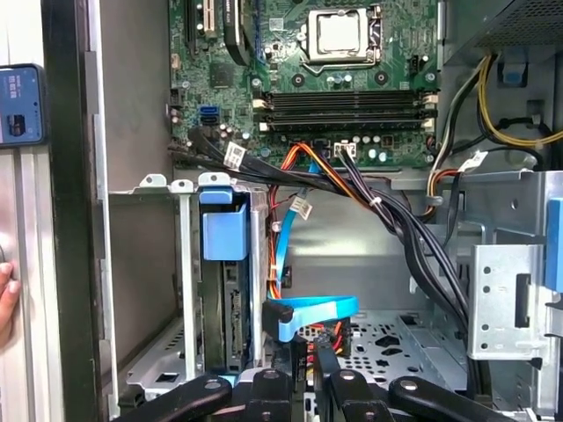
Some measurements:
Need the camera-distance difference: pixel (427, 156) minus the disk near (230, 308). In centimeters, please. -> by 11.6 centimetres
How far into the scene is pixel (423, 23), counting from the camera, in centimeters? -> Depth: 30.9 centimetres.
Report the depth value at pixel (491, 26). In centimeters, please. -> Around 24.5 centimetres.
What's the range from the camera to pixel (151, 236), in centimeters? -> I'd say 29.2 centimetres.
